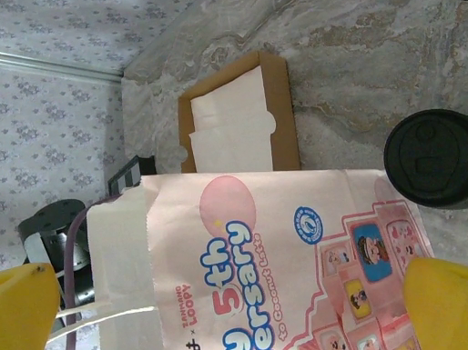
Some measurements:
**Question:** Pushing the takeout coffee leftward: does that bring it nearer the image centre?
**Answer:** yes

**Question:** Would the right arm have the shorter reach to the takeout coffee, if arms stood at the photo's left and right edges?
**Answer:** yes

